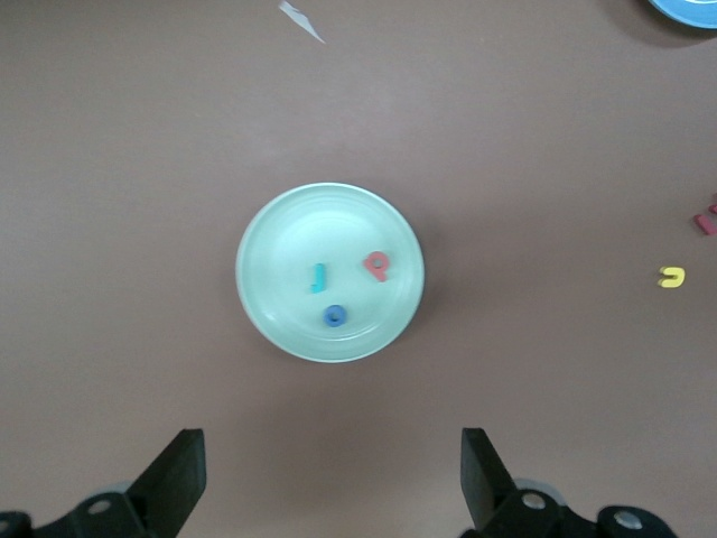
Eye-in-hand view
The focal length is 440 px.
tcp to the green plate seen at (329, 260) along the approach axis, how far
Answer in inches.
12.6
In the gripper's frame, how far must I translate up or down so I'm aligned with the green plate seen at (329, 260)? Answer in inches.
1.9 up
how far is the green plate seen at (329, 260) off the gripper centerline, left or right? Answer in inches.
1.0 to the left
